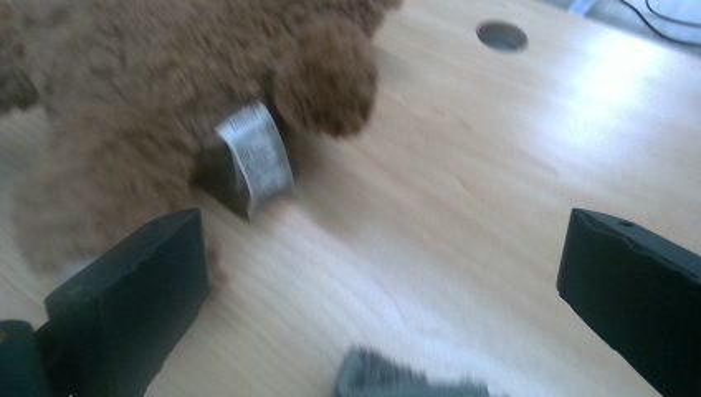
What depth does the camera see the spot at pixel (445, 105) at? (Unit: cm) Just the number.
29.9
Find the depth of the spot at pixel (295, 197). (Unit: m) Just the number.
0.248
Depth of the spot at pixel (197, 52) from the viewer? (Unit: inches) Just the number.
8.1
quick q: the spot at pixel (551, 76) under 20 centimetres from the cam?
no
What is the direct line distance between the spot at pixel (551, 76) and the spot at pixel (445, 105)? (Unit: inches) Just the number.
4.3
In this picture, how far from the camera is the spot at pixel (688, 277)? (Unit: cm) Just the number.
6.0
